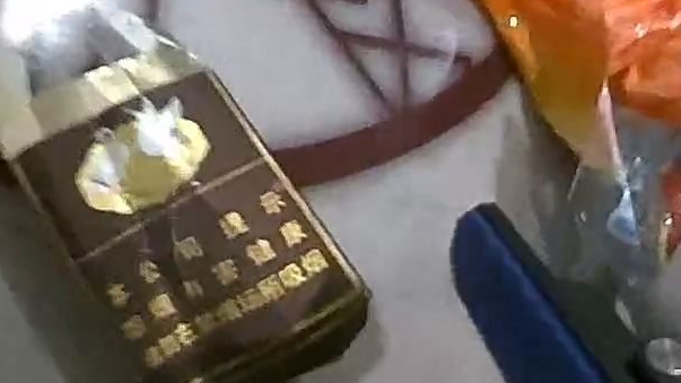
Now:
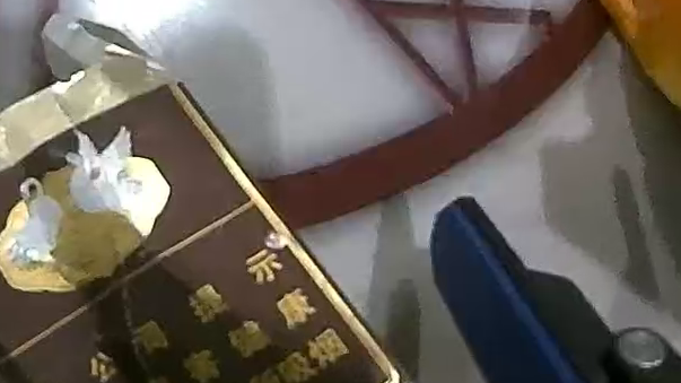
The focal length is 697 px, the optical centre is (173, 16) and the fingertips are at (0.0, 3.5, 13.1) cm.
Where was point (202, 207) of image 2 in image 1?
[229, 160]
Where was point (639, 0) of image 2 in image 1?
[541, 56]
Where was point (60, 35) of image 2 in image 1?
[119, 24]
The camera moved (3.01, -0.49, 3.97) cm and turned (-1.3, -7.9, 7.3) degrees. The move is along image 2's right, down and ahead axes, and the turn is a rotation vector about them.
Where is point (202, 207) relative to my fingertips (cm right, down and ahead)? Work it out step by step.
Match in image 1: (229, 160)
Lens distortion: small
With the camera's turn undone = (229, 160) rotated by (1.3, 7.9, -7.3) degrees = (344, 132)
Disparity in x = 344 − 202 = 142 px
Pixels from centre = 344 − 173 = 171 px
Depth = (focal length × move right − pixels from centre × move ahead) / disparity = (697 × 3.01 − 171 × 3.97) / 142 = (2097.97 − 678.87) / 142 = 1419.1 / 142 = 10.0 cm
Right of the camera = (x − centre x) × depth / focal length = (202 − 173) × 10.0 / 697 = 0.4 cm
Down from the camera = (y − centre y) × depth / focal length = (207 − 16) × 10.0 / 697 = 2.7 cm
From the fingertips = (right, down, depth) − fingertips = (0.4, 2.7, 10.0) − (0.0, 3.5, 13.1) = (0.4, -0.8, -3.1) cm
Between the fingers? maybe
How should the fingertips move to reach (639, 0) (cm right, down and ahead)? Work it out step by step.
Match in image 1: (541, 56)
Lens distortion: too large to triangulate
Estimated depth ≈ 14.6 cm
Right of the camera ≈ 11.7 cm
Down from the camera ≈ -0.4 cm
From the fingertips = (right, down, depth) − fingertips = (11.7, -0.4, 14.6) − (0.0, 3.5, 13.1) = (11.7, -3.9, 1.5) cm
Between the fingers? no
